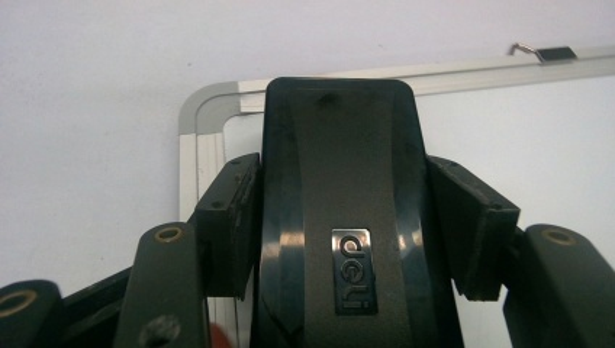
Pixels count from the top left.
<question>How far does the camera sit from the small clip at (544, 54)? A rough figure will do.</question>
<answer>150 mm</answer>
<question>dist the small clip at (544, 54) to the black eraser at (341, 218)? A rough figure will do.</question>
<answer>145 mm</answer>
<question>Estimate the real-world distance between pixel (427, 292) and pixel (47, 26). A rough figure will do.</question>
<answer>214 mm</answer>
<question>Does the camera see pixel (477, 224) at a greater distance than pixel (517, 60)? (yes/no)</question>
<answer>No</answer>
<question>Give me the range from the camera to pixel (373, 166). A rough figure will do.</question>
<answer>86 mm</answer>
